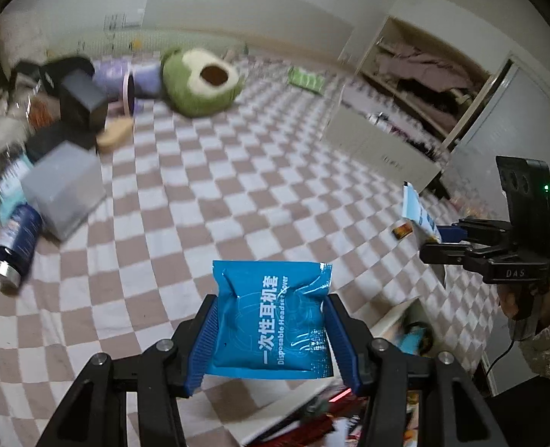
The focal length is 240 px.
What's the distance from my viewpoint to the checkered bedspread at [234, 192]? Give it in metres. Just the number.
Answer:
0.341
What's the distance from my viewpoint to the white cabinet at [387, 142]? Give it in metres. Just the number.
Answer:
0.489
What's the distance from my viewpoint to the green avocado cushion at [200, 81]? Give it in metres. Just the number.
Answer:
0.392
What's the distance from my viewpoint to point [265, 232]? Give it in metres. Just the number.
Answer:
0.312
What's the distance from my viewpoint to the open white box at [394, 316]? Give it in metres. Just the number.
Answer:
0.230
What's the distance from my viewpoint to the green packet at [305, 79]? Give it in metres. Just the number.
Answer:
0.750
